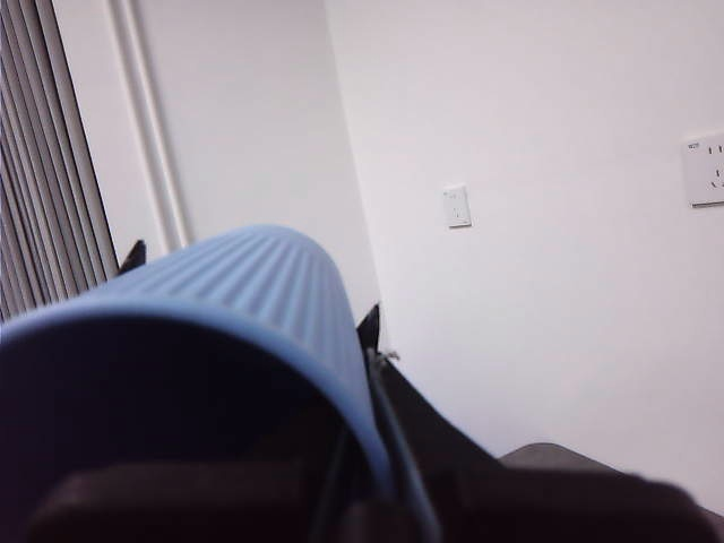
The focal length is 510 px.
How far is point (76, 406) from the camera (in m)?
0.127
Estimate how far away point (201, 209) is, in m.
1.259
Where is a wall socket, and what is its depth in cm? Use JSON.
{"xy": [705, 152], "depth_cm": 63.5}
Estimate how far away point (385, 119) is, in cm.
117.9
